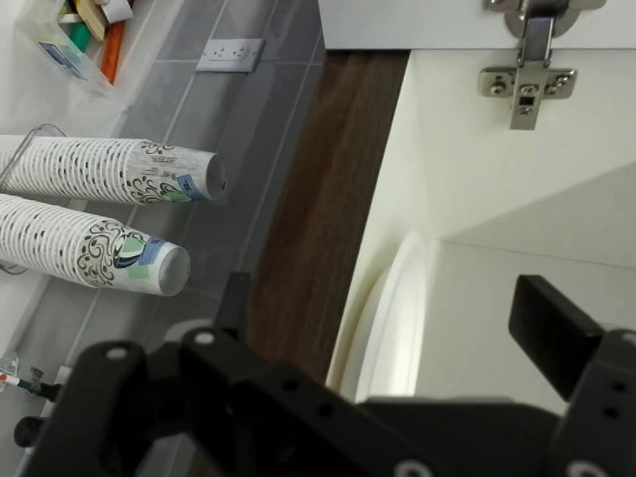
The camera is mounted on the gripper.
Question: Can you measure the cabinet seen at (318, 199) to point (2, 44)? A rough figure will do.
Answer: That's roughly 705 mm.

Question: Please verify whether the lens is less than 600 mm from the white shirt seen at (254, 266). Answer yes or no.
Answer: This photo doesn't show any white shirt.

